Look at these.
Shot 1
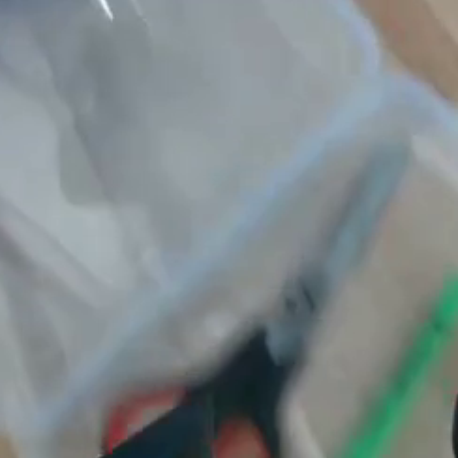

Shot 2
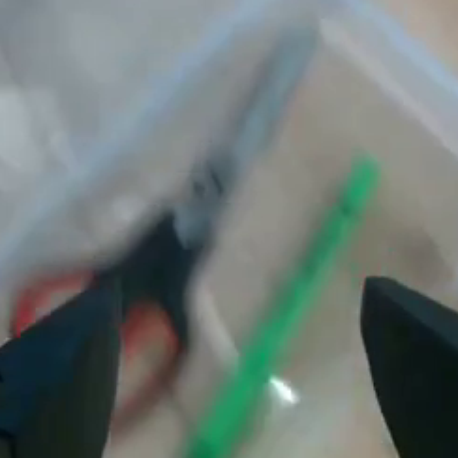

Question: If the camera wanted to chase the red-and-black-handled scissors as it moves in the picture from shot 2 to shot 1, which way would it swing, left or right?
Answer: right

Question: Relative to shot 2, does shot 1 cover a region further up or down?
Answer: up

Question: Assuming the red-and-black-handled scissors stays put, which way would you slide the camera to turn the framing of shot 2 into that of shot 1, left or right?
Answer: left

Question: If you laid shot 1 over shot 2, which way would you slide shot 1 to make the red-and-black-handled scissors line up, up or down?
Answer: up

